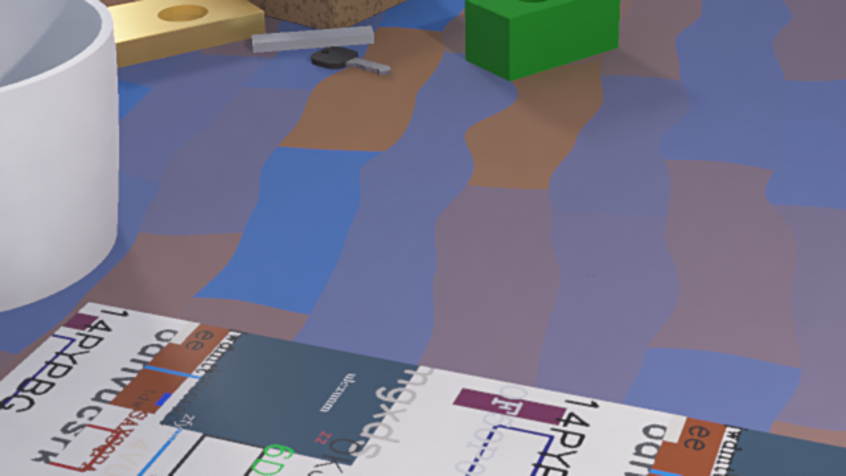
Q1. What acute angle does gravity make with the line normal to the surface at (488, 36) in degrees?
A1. 90°

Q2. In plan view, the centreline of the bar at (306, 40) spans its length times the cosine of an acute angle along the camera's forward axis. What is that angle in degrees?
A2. 83°

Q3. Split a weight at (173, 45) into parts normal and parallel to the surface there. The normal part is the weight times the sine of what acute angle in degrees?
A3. 0°

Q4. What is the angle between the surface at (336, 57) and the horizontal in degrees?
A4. 2°

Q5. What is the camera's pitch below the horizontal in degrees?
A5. 29°

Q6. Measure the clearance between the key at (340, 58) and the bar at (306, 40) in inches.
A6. 0.3 inches

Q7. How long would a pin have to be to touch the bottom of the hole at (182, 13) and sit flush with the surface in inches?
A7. 0.2 inches

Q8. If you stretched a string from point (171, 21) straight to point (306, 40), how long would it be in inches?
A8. 2.9 inches

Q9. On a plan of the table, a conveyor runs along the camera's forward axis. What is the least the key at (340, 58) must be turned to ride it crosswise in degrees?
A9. 37°

